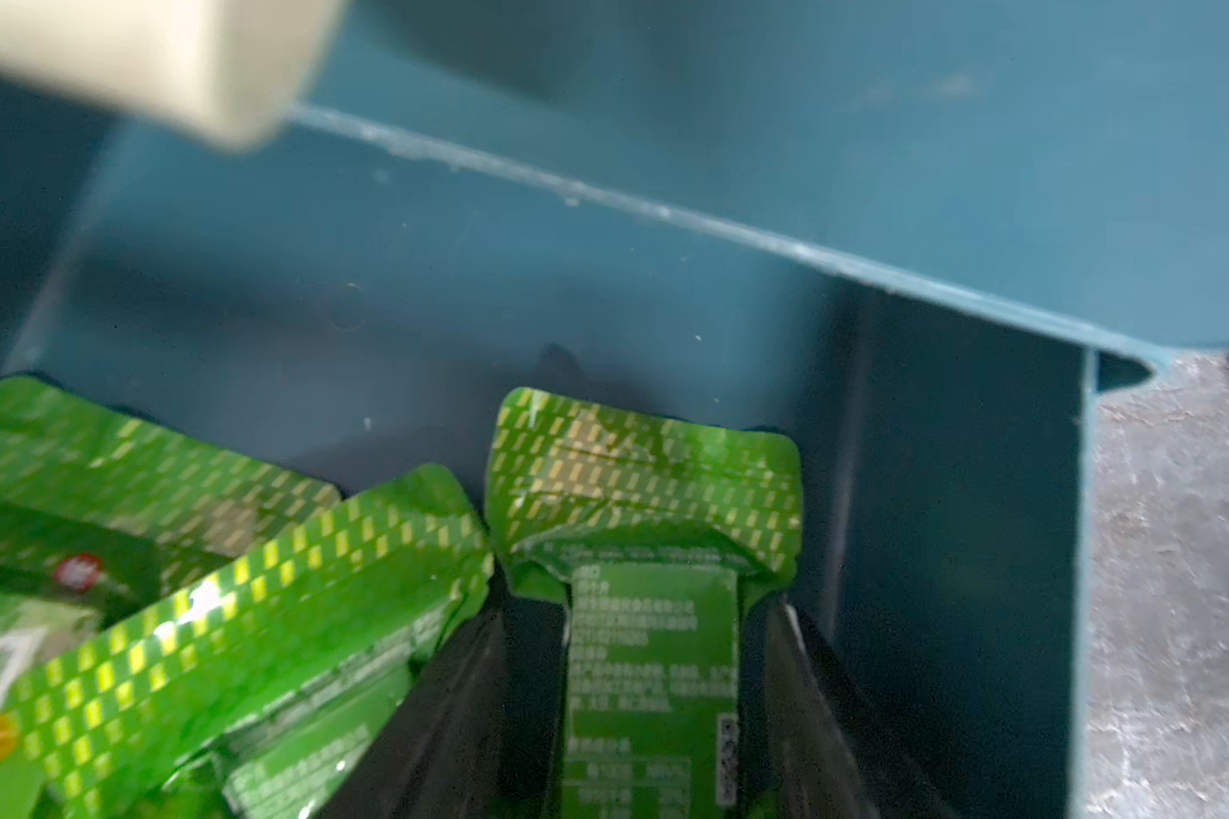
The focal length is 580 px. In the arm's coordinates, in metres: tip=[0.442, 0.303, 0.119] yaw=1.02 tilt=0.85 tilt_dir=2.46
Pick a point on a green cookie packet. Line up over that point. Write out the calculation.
Green cookie packet: at (52, 490)
Spot straight below the gripper: (625, 660)
Gap right in the image ~ -0.105 m
Gap up in the image ~ 0.026 m
Image right, in the arm's axes = (cos(yaw), sin(yaw)) = (cos(1.02), sin(1.02)) = (0.523, 0.852)
Image up, in the arm's axes = (-sin(yaw), cos(yaw)) = (-0.852, 0.523)
Move = gap right * image right + gap up * image up = -0.105 * (0.523, 0.852) + 0.026 * (-0.852, 0.523) = (-0.077, -0.076) m
Target = tip + move = (0.442, 0.303) + (-0.077, -0.076) = (0.365, 0.227) m
Distance to move = sqrt((-0.077)**2 + (-0.076)**2) = 0.108 m
Lined up already (within 0.02 m)? 0.108 >= 0.02, so no
